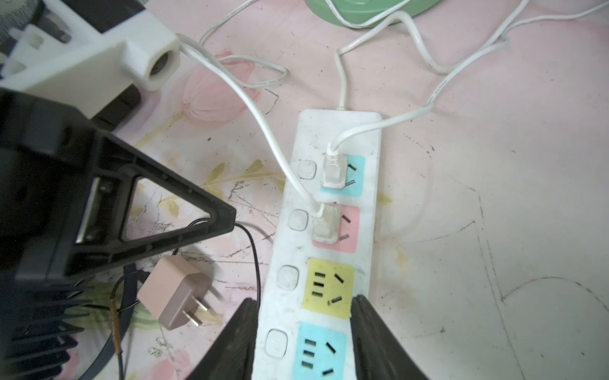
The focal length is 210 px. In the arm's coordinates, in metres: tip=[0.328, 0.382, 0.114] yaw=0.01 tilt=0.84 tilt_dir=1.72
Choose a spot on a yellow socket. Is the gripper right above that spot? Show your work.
Yellow socket: at (328, 287)
Spot straight below the gripper: (316, 296)
Gap right in the image ≈ 0.009 m
Gap up in the image ≈ 0.005 m
Image right, in the arm's axes = (cos(yaw), sin(yaw)) = (cos(0.01), sin(0.01)) = (1.000, 0.010)
Image up, in the arm's axes = (-sin(yaw), cos(yaw)) = (-0.010, 1.000)
Move = gap right * image right + gap up * image up = 0.009 * (1.000, 0.010) + 0.005 * (-0.010, 1.000) = (0.009, 0.005) m
Goal = tip + move = (0.328, 0.382) + (0.009, 0.005) = (0.337, 0.387) m
Length of the move = sqrt(0.009^2 + 0.005^2) = 0.010 m
Lined up (within 0.02 m)? 0.010 < 0.02, so yes
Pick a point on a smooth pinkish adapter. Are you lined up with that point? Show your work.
Smooth pinkish adapter: at (171, 296)
Spot straight below the gripper: (316, 296)
Gap right in the image ≈ -0.124 m
Gap up in the image ≈ -0.004 m
Image right, in the arm's axes = (cos(yaw), sin(yaw)) = (cos(0.01), sin(0.01)) = (1.000, 0.010)
Image up, in the arm's axes = (-sin(yaw), cos(yaw)) = (-0.010, 1.000)
Move = gap right * image right + gap up * image up = -0.124 * (1.000, 0.010) + (-0.004) * (-0.010, 1.000) = (-0.124, -0.005) m
Goal = tip + move = (0.328, 0.382) + (-0.124, -0.005) = (0.204, 0.377) m
Length of the move = sqrt((-0.124)^2 + (-0.005)^2) = 0.124 m
Lined up (within 0.02 m)? 0.124 >= 0.02, so no
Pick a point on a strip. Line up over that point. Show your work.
Strip: at (312, 131)
Spot straight below the gripper: (316, 296)
Gap right in the image ≈ -0.001 m
Gap up in the image ≈ 0.131 m
Image right, in the arm's axes = (cos(yaw), sin(yaw)) = (cos(0.01), sin(0.01)) = (1.000, 0.010)
Image up, in the arm's axes = (-sin(yaw), cos(yaw)) = (-0.010, 1.000)
Move = gap right * image right + gap up * image up = -0.001 * (1.000, 0.010) + 0.131 * (-0.010, 1.000) = (-0.002, 0.131) m
Goal = tip + move = (0.328, 0.382) + (-0.002, 0.131) = (0.326, 0.513) m
Length of the move = sqrt((-0.002)^2 + 0.131^2) = 0.131 m
Lined up before moving (within 0.02 m)? 0.131 >= 0.02, so no
